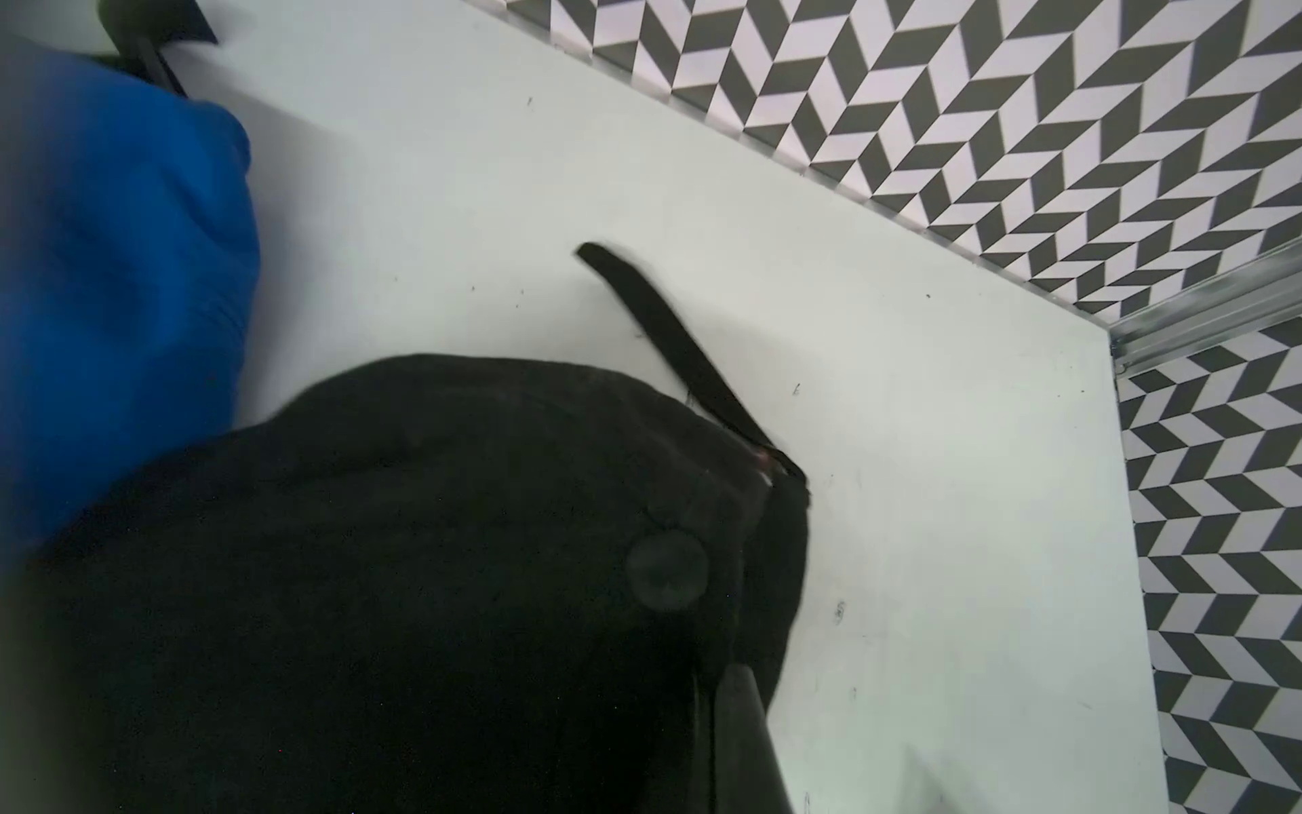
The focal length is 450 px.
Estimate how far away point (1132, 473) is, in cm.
36.5
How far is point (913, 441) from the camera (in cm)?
27.5
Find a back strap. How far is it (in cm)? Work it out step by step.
Position in the image: (676, 338)
Opposite edges: (592, 242), (758, 447)
Span in pixels = √((758 - 592)² + (447 - 242)²) = 264 px
True span ≈ 13.0 cm
Depth = focal length · true span / span in pixels = 450 · 13.0 / 264 = 22.2 cm
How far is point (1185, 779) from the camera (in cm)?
28.8
